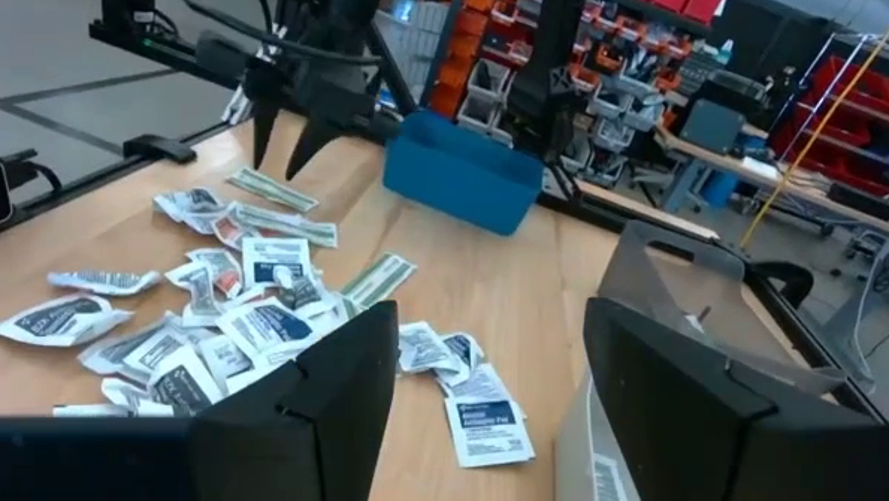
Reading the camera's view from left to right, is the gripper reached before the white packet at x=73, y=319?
No

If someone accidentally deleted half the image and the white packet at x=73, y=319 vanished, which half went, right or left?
Left

